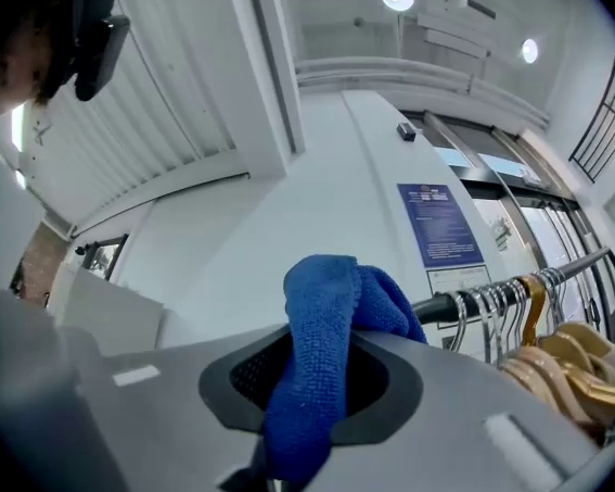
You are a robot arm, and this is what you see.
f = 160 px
The camera's distance to the pole seen at (437, 307) comes out to 10.7 cm.
The camera sees point (404, 222) at a depth of 62.4 cm.
In the depth comparison of point (201, 326) and point (455, 134), the closer one is point (201, 326).
Point (304, 139) lies at roughly 97.7 cm from the camera.
Looking through the camera, point (376, 229) is about 64.9 cm away.
Point (233, 256) has a depth from the camera of 71.0 cm.
Point (228, 197) lies at roughly 93.4 cm from the camera.
